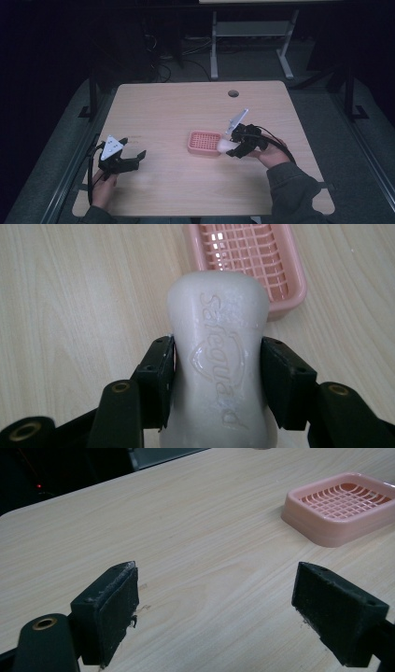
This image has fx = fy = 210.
range to the surface at x=226, y=321: 8.0 cm
spatial distance the dish seen at x=251, y=254 to the surface at x=331, y=274: 8.8 cm
Distance (the surface at x=234, y=328, the surface at x=283, y=382): 2.6 cm
measured depth of the dish seen at x=251, y=254: 18.8 cm
closest to lens, the surface at x=331, y=274 or the surface at x=249, y=409: The surface at x=249, y=409
spatial distance the surface at x=251, y=293 to the surface at x=249, y=409: 4.4 cm
